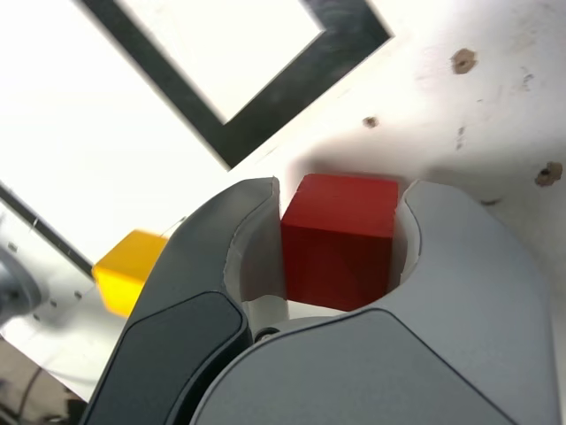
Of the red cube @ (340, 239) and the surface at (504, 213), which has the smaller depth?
red cube @ (340, 239)
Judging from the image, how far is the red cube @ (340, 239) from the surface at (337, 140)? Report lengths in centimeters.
6
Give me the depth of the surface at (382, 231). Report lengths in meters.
0.11
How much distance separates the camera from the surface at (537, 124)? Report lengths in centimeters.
12
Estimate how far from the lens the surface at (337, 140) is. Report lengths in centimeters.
15
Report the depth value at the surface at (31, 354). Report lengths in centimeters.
45
